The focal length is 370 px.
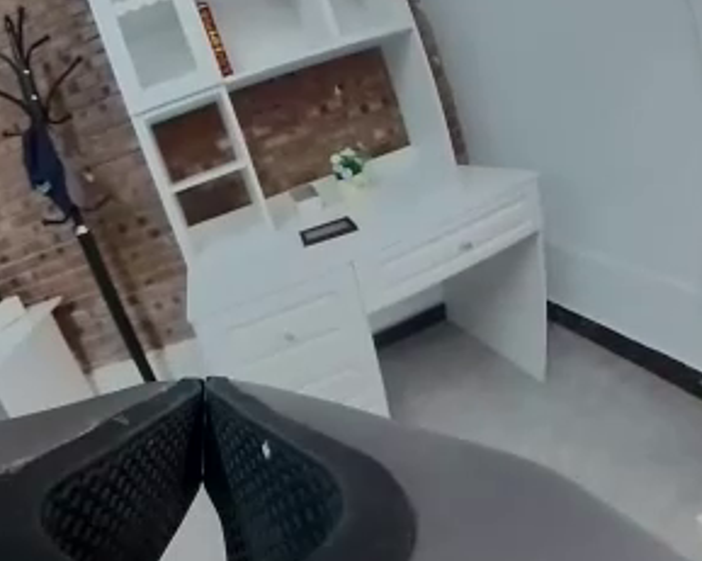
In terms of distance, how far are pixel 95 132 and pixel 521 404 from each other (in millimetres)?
1812

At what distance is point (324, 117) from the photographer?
138.3 centimetres

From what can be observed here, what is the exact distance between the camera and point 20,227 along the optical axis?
3.289 feet

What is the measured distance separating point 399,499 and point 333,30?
4.100 feet

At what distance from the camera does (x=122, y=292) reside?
4.159ft

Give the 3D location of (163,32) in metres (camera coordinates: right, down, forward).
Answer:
(-0.491, -0.715, 0.800)

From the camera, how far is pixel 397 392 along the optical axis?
4.989 feet

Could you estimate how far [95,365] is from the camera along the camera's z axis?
131.3cm

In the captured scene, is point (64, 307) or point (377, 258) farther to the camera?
point (64, 307)

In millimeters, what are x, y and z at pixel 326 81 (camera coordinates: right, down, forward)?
(-54, -775, 1340)

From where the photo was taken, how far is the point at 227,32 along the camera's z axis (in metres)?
1.068

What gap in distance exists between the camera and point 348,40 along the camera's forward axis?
104.4 cm

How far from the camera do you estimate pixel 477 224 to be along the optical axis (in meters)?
0.995

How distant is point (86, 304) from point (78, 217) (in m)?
0.475

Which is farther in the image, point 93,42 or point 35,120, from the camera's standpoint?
point 93,42

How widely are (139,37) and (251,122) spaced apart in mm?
546

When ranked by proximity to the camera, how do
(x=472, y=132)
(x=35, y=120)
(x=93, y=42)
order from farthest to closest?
1. (x=472, y=132)
2. (x=93, y=42)
3. (x=35, y=120)

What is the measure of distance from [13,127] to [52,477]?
1537 millimetres

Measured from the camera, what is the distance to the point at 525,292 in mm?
1307

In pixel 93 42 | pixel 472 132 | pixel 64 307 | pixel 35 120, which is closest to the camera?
pixel 35 120

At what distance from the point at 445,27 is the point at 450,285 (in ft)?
3.564

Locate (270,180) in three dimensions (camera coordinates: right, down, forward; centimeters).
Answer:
(-29.6, -38.3, 137.2)

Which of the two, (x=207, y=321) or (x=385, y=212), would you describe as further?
(x=385, y=212)
